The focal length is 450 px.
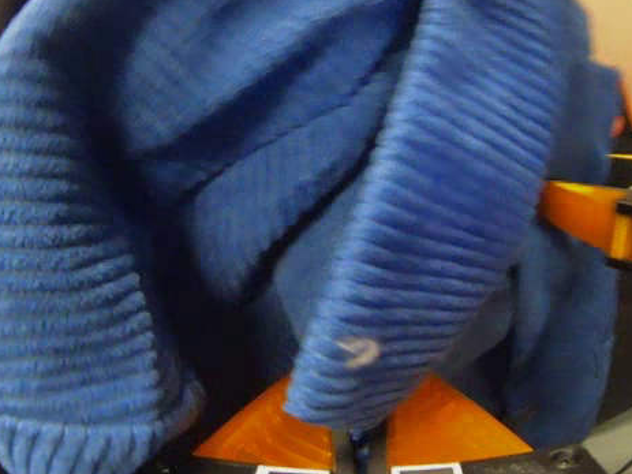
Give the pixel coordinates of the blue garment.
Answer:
[285,149]

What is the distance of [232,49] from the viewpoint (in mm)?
85

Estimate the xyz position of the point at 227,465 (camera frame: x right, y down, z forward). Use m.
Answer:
(-0.019, 0.056, 0.080)

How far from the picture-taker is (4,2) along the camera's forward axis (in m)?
0.38

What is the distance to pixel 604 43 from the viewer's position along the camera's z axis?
453mm

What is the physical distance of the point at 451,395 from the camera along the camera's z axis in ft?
0.37

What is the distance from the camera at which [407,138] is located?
74mm

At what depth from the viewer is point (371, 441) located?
0.312ft

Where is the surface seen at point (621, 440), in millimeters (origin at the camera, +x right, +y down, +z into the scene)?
(802, 704, 872)

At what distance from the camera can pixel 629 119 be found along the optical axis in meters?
0.50

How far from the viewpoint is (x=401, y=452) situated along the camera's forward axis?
0.295 feet
